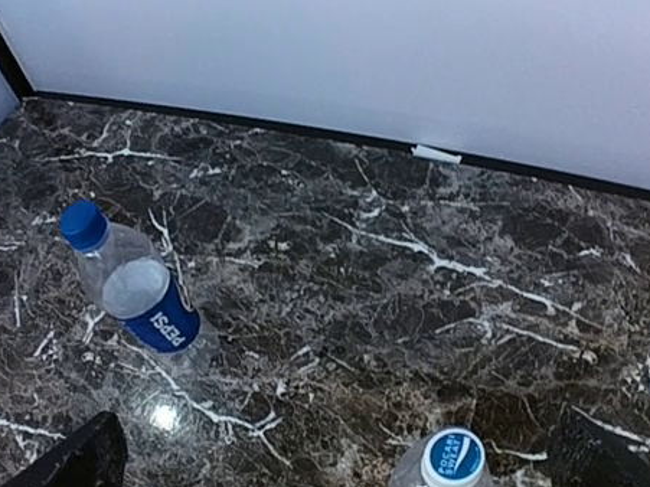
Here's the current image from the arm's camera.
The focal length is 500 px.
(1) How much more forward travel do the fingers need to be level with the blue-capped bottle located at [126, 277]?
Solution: around 0.209 m
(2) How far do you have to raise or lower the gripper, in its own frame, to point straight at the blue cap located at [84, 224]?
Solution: down by 0.056 m
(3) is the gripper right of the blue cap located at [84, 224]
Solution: yes
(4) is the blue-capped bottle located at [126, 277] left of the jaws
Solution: yes
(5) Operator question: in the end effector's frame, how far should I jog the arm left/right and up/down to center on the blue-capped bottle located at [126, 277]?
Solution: left by 0.151 m, then down by 0.107 m
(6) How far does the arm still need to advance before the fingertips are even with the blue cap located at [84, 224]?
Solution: around 0.194 m
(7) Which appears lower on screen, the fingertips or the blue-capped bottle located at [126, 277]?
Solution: the fingertips
